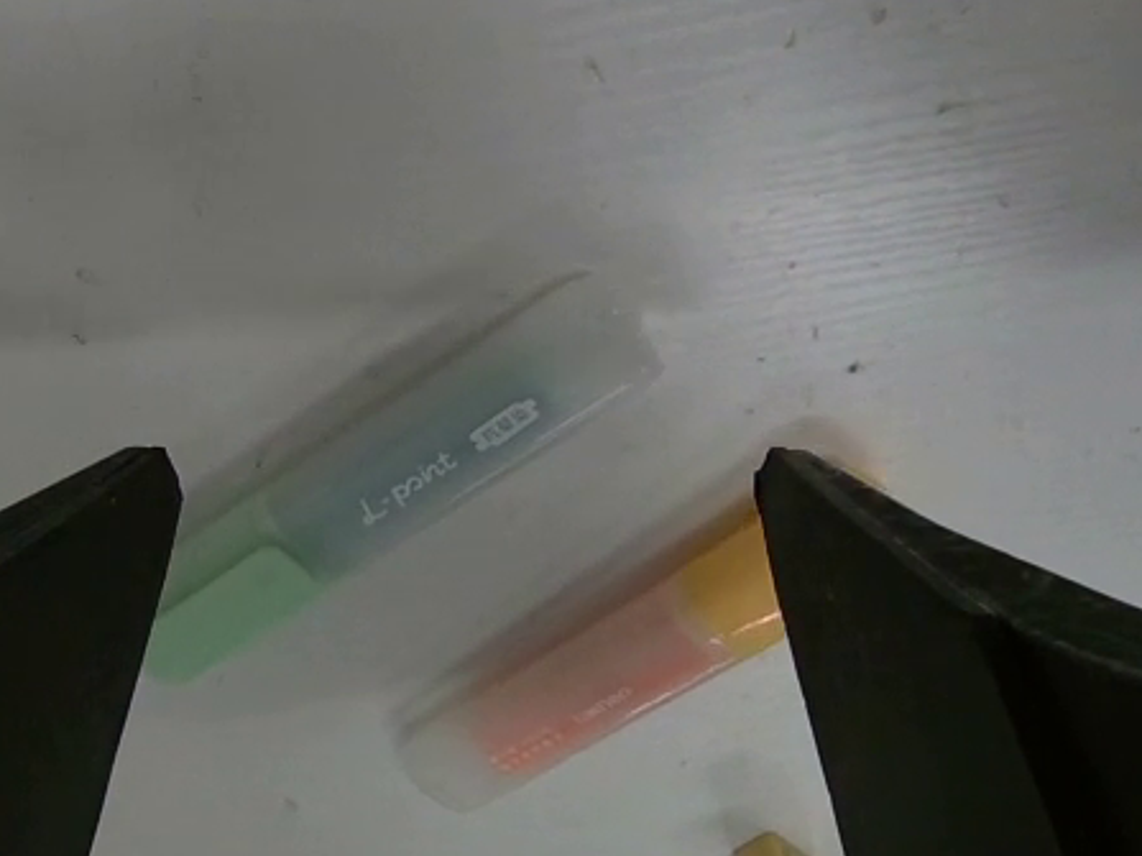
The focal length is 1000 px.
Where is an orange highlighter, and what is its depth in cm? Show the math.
Pixel: (711, 614)
Edges: (576, 635), (630, 721)
Apparent span = √((630 − 576)² + (721 − 635)²) = 102 px
True span ≈ 2.0 cm
Depth = focal length × true span / apparent span = 1000 × 2.0 / 102 = 19.6 cm
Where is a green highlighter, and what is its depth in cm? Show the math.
Pixel: (563, 356)
Edges: (348, 426), (416, 531)
Apparent span = √((416 − 348)² + (531 − 426)²) = 125 px
True span ≈ 2.2 cm
Depth = focal length × true span / apparent span = 1000 × 2.2 / 125 = 17.6 cm
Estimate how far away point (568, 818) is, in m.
0.24
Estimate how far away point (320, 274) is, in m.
0.17
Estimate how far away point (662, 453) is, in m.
0.19
